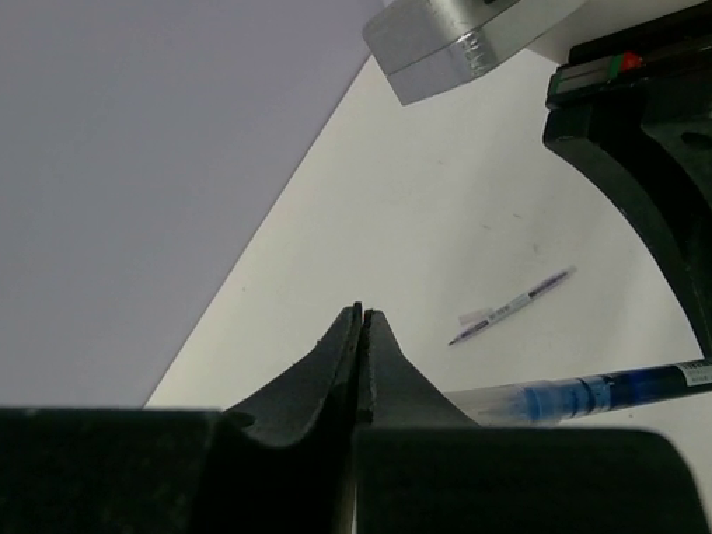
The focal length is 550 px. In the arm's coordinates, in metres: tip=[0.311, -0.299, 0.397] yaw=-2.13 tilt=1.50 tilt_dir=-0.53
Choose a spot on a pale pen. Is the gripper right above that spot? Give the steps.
Pale pen: pixel (512, 306)
Going straight down, the gripper lands at: (539, 532)
Gap right in the image ≈ 0.001 m
Gap up in the image ≈ 0.205 m
Image right, in the arm's axes = (cos(yaw), sin(yaw)) = (cos(-2.13), sin(-2.13)) = (-0.531, -0.848)
Image up, in the arm's axes = (-sin(yaw), cos(yaw)) = (0.848, -0.531)
Move = gap right · image right + gap up · image up = 0.001 · (-0.531, -0.848) + 0.205 · (0.848, -0.531) = (0.173, -0.110) m
Target = tip + move = (0.311, -0.299) + (0.173, -0.110) = (0.484, -0.409) m
Distance to move = √(0.173² + (-0.110)²) = 0.205 m
Lined up (within 0.02 m)? 0.205 ≥ 0.02, so no
